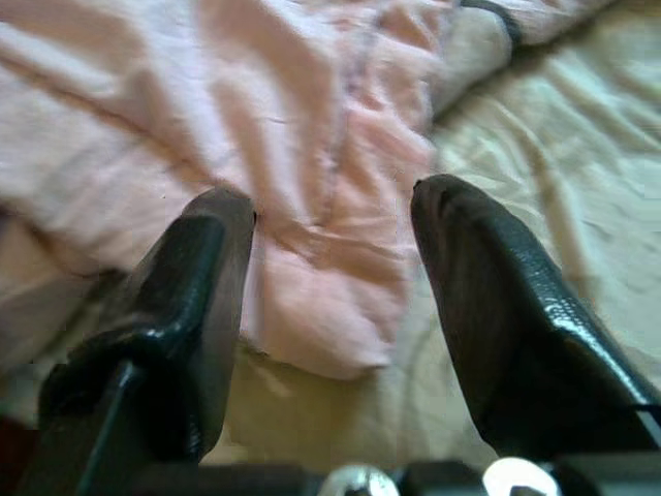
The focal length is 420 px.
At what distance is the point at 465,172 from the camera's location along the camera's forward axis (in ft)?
0.738

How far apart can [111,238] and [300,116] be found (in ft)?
0.318

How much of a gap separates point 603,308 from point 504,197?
7.1 centimetres

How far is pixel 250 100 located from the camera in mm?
193

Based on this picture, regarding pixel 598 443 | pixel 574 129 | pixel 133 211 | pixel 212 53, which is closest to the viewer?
pixel 598 443

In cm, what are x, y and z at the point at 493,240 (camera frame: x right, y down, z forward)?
(2.7, -0.1, 6.6)

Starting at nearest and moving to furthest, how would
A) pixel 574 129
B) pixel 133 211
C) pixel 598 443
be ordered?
1. pixel 598 443
2. pixel 133 211
3. pixel 574 129

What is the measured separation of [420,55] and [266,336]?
0.532ft

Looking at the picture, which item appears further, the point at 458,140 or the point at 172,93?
the point at 458,140

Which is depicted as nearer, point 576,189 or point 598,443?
point 598,443

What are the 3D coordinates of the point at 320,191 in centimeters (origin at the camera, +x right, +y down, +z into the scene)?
(-0.3, -2.3, 18.4)

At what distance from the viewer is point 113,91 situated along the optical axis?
17.6cm

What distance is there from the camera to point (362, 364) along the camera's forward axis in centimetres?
16.7

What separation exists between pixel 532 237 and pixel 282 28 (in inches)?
7.22

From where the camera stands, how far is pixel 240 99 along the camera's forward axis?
0.192 metres

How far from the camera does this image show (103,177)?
0.549 feet

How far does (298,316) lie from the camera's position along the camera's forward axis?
17.1cm

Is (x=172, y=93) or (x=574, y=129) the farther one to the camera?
(x=574, y=129)

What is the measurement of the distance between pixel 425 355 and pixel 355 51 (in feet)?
0.496

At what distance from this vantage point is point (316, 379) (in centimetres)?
18.3

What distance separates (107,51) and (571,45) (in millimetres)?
276

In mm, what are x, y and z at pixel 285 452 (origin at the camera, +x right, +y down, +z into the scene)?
(-19, 94, 186)

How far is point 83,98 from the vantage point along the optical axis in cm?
17.5
